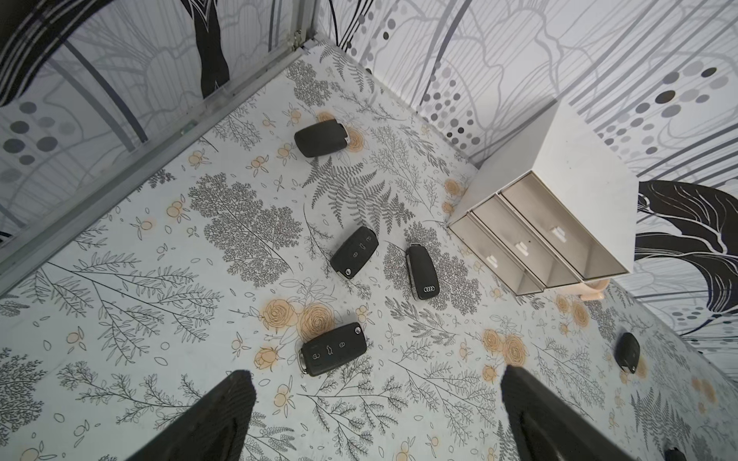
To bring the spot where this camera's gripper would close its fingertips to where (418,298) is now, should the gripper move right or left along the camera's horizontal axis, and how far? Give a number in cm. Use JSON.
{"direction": "right", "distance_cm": 5.8}

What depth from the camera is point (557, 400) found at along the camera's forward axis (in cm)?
7.5

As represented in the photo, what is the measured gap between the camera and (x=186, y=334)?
0.776 feet

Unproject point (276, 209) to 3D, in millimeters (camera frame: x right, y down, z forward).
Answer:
(-114, -25, 306)

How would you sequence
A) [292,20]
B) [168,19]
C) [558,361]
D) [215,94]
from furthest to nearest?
[292,20] > [558,361] > [215,94] > [168,19]

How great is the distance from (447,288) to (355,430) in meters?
0.193

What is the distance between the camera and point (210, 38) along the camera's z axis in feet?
1.046

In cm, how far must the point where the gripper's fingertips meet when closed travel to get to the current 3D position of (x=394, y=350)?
22.6

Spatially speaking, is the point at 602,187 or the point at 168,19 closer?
the point at 168,19

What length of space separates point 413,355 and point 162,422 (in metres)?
0.243

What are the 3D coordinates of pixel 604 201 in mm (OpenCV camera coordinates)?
(272, -34, 304)

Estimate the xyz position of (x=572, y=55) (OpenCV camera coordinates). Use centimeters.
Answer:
(25.7, -21.4, 33.4)

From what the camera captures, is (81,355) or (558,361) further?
(558,361)

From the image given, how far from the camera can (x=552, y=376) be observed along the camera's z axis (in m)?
0.378

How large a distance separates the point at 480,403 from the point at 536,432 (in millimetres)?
299

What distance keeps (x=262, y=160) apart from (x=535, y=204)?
0.325m

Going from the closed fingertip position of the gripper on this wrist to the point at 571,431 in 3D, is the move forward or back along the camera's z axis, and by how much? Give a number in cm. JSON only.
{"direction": "back", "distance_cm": 3.2}

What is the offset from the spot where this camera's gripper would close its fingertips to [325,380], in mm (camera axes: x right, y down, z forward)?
(-49, 93, 172)

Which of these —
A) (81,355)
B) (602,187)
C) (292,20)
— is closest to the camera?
(81,355)

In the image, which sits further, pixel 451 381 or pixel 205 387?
pixel 451 381

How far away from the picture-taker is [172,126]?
33.4 centimetres

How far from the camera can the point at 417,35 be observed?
39.4 cm

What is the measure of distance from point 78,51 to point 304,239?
0.239 meters

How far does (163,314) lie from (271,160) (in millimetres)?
188

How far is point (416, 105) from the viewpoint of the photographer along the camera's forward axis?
471mm

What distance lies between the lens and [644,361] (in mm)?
469

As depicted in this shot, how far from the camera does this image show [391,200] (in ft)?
1.225
